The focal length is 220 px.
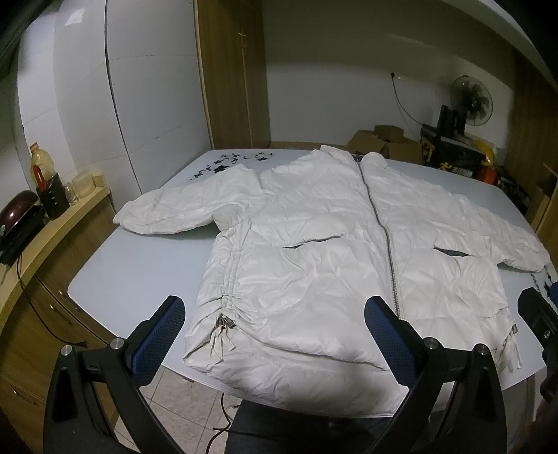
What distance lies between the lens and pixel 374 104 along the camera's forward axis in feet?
4.78

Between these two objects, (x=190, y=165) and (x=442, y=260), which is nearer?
(x=442, y=260)

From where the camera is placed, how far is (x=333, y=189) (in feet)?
1.62

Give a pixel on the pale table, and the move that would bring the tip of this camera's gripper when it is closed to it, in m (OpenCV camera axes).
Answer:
[139, 265], offset (-0.273, 0.029, 0.233)

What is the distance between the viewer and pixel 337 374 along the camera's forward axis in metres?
0.19

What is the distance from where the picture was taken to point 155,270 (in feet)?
1.16

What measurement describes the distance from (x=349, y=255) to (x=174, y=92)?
30.98 inches

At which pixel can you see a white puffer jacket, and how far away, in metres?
(314, 251), 0.322 metres

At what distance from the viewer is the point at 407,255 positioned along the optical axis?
30.3cm

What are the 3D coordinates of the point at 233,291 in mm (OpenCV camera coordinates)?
(-59, 80, 287)

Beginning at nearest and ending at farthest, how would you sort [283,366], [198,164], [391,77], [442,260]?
[283,366] < [442,260] < [198,164] < [391,77]

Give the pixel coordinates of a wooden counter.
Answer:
(45, 238)

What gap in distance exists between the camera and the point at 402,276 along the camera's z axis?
27.9cm

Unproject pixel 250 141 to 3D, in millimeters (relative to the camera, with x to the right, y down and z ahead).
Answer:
(-182, -667, 1442)

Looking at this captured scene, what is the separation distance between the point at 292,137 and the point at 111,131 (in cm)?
171.0

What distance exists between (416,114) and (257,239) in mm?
1952

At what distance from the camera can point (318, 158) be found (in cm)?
57.9

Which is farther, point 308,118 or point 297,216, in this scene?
point 308,118

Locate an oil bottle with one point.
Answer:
(40, 164)

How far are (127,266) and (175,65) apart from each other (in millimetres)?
712

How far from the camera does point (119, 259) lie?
0.38 meters
